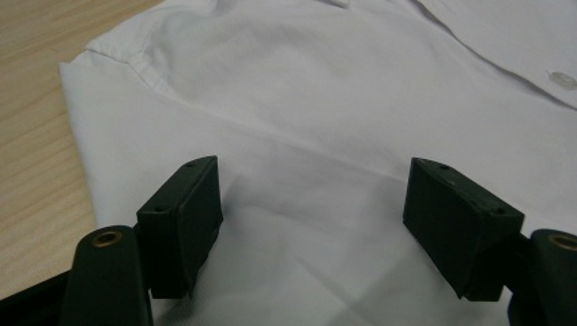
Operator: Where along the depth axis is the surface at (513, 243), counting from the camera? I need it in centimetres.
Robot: 6.5
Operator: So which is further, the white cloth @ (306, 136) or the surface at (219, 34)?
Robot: surface at (219, 34)
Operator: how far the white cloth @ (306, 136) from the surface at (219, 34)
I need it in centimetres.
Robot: 8.1
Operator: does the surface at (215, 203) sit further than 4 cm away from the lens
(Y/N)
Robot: Y.
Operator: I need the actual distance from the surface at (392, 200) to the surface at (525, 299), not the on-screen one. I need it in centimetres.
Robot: 4.0
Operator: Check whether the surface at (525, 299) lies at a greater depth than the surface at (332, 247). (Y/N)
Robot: N.
